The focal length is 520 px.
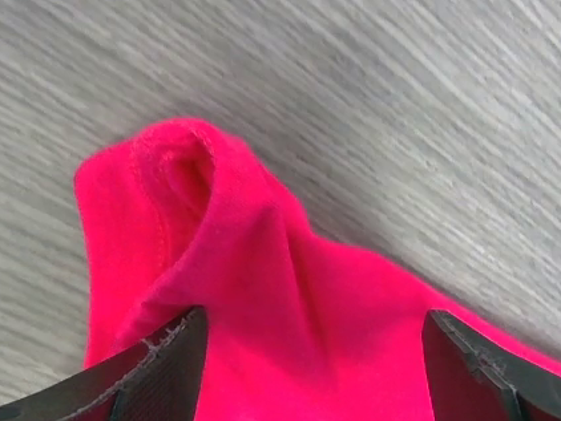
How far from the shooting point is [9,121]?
13.0 centimetres

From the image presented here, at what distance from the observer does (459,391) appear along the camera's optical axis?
105 millimetres

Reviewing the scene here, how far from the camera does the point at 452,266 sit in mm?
165

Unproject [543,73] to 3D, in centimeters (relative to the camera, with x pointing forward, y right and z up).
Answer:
(15.1, 7.8, 4.1)

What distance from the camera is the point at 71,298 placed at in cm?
14.5

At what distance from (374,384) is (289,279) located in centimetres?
5.1

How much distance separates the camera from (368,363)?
16.3 cm

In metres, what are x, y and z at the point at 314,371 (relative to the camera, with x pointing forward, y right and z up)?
(0.160, 0.011, -0.051)

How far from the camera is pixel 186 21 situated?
13.1 centimetres

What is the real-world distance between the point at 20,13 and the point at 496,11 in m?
0.119

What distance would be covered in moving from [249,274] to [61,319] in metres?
0.052

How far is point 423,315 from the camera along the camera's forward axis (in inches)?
6.38

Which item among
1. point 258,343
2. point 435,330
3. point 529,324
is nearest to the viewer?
point 435,330

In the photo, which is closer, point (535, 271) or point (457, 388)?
point (457, 388)

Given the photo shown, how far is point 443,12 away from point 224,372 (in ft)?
0.393

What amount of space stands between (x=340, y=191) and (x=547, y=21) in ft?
0.251

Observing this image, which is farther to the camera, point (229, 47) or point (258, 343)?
point (258, 343)

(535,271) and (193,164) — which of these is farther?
(535,271)

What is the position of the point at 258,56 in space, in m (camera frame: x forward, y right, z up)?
(0.136, -0.005, 0.039)

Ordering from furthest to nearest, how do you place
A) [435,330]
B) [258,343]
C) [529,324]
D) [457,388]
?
[529,324] > [258,343] > [435,330] > [457,388]

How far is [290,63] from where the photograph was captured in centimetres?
13.8

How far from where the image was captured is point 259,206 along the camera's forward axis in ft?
0.454

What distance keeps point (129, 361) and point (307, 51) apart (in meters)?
0.087
